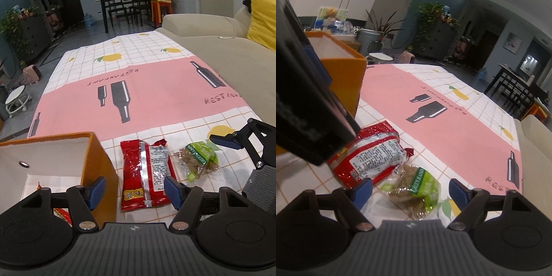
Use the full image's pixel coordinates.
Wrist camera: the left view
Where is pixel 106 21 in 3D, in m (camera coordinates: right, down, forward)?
(-0.617, -2.315, 2.483)

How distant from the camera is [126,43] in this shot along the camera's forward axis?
674 millimetres

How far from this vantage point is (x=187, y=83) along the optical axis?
0.392 meters

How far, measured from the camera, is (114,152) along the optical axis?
292 mm

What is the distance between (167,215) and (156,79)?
35.2 cm

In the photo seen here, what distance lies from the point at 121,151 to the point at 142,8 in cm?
340.0

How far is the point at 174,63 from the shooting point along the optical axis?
474 millimetres

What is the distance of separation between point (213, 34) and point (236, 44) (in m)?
0.203

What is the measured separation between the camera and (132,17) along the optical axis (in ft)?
9.677

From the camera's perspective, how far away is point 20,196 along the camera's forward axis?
237mm

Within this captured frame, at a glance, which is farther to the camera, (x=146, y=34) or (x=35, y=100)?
(x=35, y=100)

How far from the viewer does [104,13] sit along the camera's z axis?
92.75 inches

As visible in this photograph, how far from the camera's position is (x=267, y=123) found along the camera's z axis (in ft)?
0.933

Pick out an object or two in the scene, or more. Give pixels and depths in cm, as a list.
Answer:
- orange box (100, 170): 17.4 cm
- sofa (229, 49): 53.4 cm
- red packet (146, 174): 22.8 cm
- cloth (155, 102): 36.2 cm

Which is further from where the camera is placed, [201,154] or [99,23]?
[99,23]

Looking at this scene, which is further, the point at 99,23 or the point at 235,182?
the point at 99,23

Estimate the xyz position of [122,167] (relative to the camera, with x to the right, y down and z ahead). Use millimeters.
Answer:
(-27, 51, 269)

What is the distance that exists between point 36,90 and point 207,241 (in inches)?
72.87
